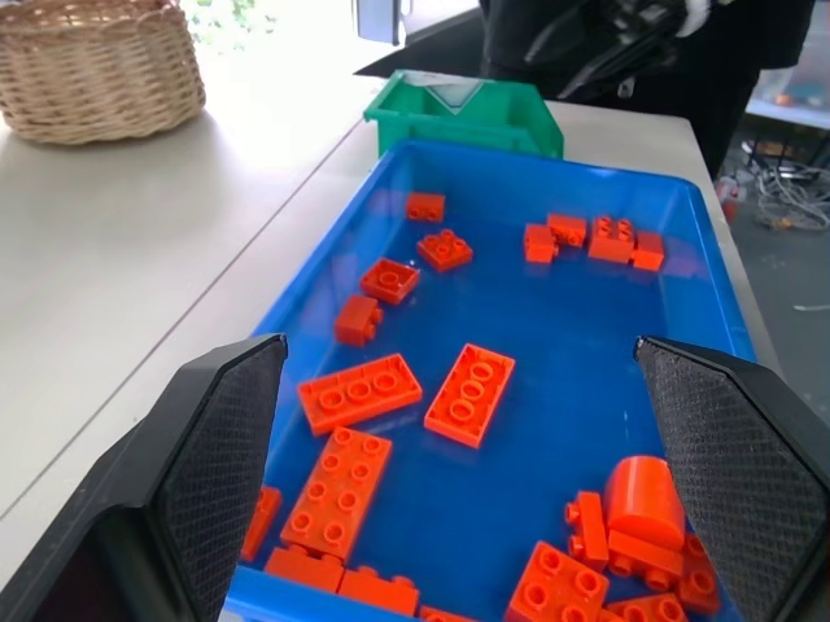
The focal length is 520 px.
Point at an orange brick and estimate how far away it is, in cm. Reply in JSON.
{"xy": [327, 517], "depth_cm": 21.7}
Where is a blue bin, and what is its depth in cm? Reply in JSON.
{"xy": [459, 515], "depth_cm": 22.8}
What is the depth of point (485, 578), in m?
0.209
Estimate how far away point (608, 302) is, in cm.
34.0
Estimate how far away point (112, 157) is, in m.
0.477
